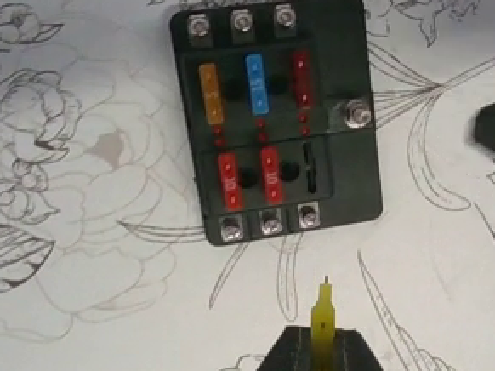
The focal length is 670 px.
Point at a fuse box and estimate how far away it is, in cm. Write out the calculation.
Location: (278, 118)
Edges: (265, 4), (290, 232)
Span in the image = √((290 − 265)² + (232 − 4)²) = 229 px
Real span ≈ 8.3 cm
Depth = focal length × real span / span in the image = 670 × 8.3 / 229 = 24.3 cm
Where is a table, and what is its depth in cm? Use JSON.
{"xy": [7, 344], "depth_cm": 25.3}
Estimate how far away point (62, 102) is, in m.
0.23
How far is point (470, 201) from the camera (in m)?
0.28
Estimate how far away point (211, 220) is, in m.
0.25
